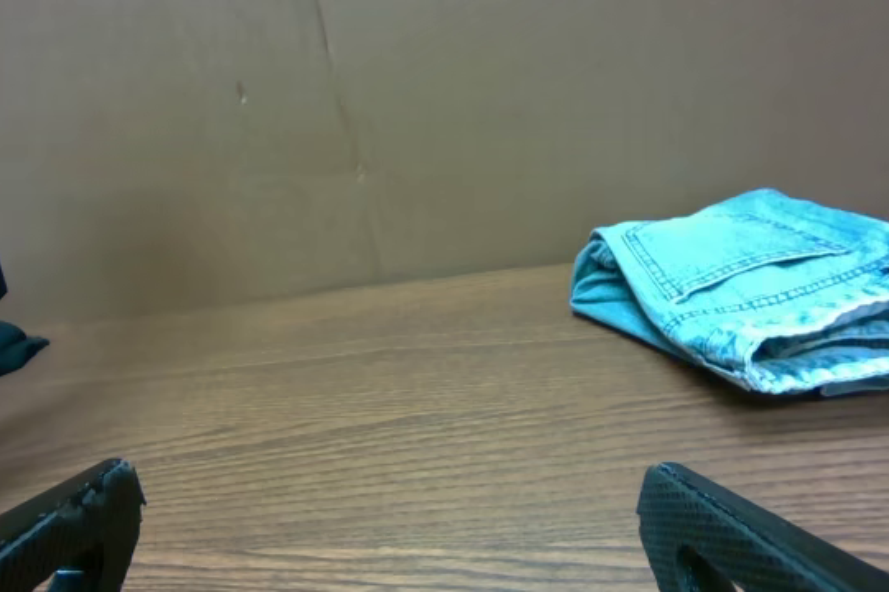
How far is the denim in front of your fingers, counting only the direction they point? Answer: 27.6 cm.
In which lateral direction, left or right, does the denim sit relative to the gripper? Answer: Right.
